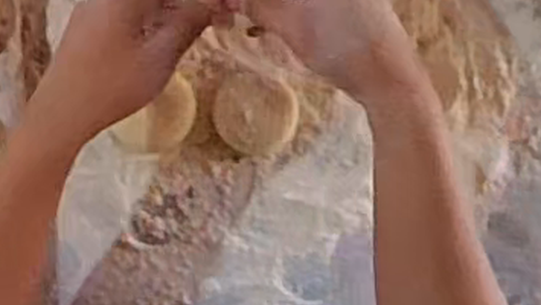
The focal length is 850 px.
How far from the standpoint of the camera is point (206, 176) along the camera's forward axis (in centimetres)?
63.0

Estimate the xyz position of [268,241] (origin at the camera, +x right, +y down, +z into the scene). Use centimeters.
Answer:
(-0.1, 6.6, 63.0)

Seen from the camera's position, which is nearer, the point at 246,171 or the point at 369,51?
the point at 369,51

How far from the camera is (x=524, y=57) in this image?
2.240ft

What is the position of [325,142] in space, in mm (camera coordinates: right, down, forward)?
(42, -8, 648)

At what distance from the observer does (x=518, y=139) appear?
67.6 cm

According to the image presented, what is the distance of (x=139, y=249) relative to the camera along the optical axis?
2.006ft

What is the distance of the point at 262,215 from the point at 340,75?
0.163 metres

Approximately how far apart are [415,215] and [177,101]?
0.204 meters

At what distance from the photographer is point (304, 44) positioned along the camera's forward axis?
509 millimetres

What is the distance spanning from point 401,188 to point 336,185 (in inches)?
5.34

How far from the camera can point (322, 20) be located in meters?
0.503

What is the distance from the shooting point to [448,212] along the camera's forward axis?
50.5 centimetres

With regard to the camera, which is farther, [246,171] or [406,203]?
[246,171]

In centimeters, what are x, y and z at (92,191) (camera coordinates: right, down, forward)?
(-12.9, 2.8, 60.7)

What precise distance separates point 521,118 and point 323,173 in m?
0.166

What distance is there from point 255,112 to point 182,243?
0.364 ft

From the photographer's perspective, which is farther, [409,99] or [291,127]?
[291,127]

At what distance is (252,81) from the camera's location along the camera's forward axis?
631 mm

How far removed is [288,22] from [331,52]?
1.25 inches

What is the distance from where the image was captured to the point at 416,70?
0.497m
